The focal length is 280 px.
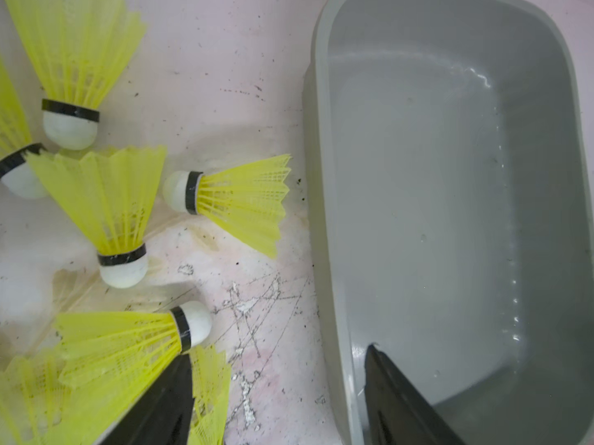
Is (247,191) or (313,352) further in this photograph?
(313,352)

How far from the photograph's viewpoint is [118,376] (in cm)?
13.3

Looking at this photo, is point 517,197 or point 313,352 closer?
point 313,352

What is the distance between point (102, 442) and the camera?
0.062 m

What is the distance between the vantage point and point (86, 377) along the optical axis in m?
0.122

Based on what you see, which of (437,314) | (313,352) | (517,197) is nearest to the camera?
(313,352)

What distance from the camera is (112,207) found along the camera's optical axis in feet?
0.468

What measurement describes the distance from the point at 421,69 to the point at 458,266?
0.580 feet

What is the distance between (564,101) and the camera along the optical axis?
0.253 m

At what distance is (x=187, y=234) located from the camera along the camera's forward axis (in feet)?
0.612

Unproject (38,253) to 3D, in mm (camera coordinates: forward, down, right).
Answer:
(154, 17, -152)

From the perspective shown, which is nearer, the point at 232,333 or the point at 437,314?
the point at 232,333

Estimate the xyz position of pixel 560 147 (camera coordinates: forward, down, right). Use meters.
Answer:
(0.260, -0.063, 0.233)

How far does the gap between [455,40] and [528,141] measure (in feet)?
0.385

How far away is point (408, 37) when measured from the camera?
234mm

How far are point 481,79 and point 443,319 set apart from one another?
22.5cm

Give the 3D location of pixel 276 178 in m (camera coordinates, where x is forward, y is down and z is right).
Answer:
(0.165, -0.025, -0.013)

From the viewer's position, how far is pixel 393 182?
249 mm

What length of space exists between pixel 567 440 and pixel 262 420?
250 millimetres

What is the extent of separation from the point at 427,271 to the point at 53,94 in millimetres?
297

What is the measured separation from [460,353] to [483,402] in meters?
0.048

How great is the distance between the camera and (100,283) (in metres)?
0.166

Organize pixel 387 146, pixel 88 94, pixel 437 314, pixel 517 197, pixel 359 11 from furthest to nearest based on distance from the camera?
1. pixel 517 197
2. pixel 437 314
3. pixel 387 146
4. pixel 359 11
5. pixel 88 94
